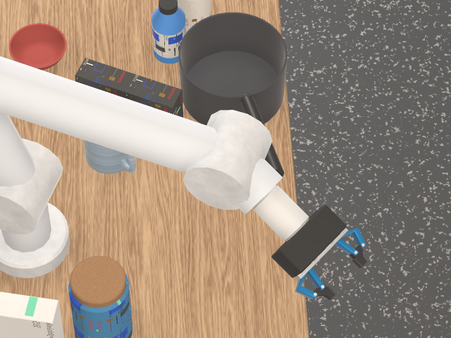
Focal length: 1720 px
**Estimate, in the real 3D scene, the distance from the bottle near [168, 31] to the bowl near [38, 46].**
approximately 0.23 m

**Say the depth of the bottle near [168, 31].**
approximately 2.73 m

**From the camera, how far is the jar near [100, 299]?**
approximately 2.37 m

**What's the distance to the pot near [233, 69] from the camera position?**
approximately 2.78 m

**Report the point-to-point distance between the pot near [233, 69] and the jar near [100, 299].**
approximately 0.57 m

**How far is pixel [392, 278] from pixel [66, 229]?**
approximately 1.24 m

